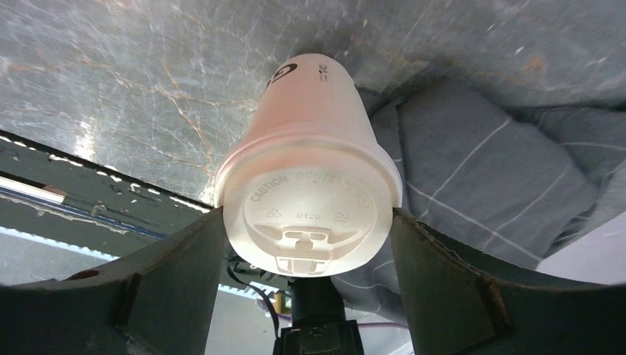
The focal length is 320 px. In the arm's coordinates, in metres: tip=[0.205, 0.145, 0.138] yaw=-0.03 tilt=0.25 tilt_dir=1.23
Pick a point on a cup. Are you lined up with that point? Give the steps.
Cup: pixel (310, 200)
Where the gripper would land: (308, 214)
Gap right in the image ~ 0.000 m
Gap up in the image ~ 0.017 m
Image right, in the arm's axes = (cos(yaw), sin(yaw)) = (cos(-0.03), sin(-0.03)) = (1.000, -0.030)
Image up, in the arm's axes = (-sin(yaw), cos(yaw)) = (0.030, 1.000)
Move = gap right * image right + gap up * image up = 0.000 * (1.000, -0.030) + 0.017 * (0.030, 1.000) = (0.001, 0.017) m
Goal = tip + move = (0.205, 0.145) + (0.001, 0.017) = (0.206, 0.162) m
Length of the move = sqrt(0.001**2 + 0.017**2) = 0.017 m
Lined up (within 0.02 m)? 0.017 < 0.02, so yes
